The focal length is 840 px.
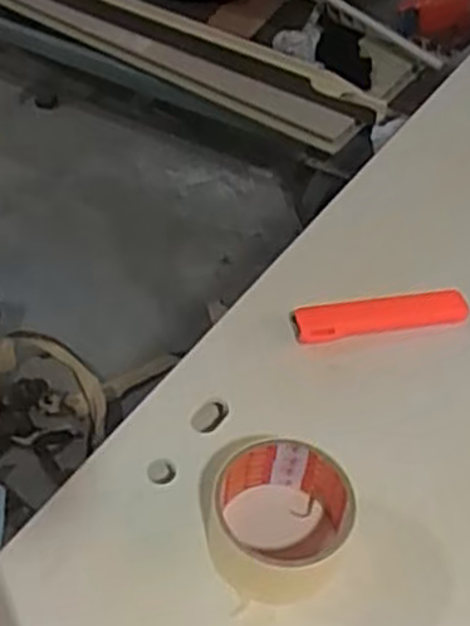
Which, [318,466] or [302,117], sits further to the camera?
[302,117]

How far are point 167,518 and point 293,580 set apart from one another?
0.089 m

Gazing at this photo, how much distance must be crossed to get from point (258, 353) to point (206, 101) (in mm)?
1321

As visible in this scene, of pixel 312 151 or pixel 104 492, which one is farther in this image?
pixel 312 151

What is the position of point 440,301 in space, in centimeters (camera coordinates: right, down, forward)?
(16.6, -1.0, 68.4)

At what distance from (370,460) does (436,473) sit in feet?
0.148

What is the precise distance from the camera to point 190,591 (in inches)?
20.49

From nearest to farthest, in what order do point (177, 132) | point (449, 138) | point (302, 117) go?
1. point (449, 138)
2. point (302, 117)
3. point (177, 132)

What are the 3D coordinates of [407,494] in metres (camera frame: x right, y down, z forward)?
(0.114, 0.119, 0.565)

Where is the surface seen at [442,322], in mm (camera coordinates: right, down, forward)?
(166, 7, 676)

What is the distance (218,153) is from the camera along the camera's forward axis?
210.8cm

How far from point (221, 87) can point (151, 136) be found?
55.1 centimetres

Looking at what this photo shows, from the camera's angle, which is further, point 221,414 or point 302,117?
point 302,117

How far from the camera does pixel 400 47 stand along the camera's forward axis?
6.006ft

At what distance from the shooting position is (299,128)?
174.4 centimetres

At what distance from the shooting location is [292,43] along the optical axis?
6.062ft

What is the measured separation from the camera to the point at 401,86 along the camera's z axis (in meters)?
1.837

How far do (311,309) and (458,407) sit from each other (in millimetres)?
130

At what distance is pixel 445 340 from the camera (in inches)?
26.12

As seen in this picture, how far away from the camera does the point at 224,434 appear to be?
1.960ft

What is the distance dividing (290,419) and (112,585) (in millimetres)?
166

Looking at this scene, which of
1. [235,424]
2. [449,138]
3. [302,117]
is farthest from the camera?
[302,117]

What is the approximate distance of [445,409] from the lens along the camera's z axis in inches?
24.24
